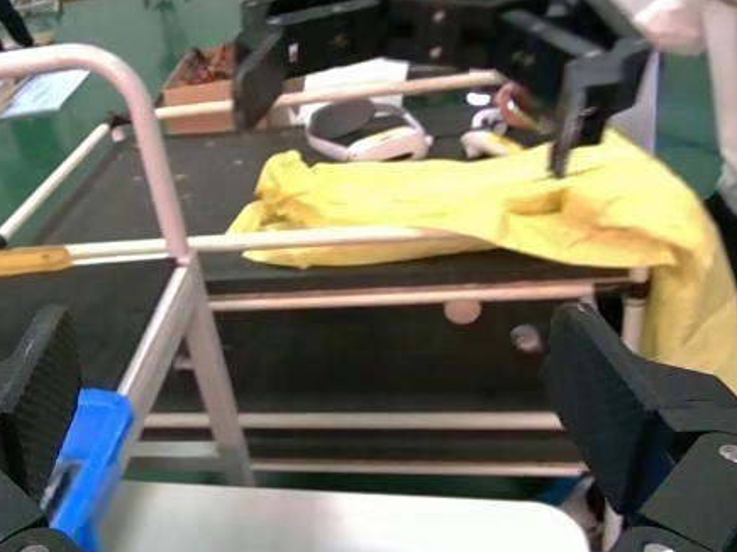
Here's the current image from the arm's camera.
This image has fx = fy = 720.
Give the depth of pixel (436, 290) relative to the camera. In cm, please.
I'd estimate 115.3 cm.
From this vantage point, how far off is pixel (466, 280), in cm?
Maybe 116.0 cm.
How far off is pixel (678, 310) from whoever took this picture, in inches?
Roughly 48.1 in.
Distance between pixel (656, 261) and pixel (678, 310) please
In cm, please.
I'd say 8.9 cm.
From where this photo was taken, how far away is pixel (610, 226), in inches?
Roughly 47.1 in.
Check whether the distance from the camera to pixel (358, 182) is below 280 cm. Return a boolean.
true
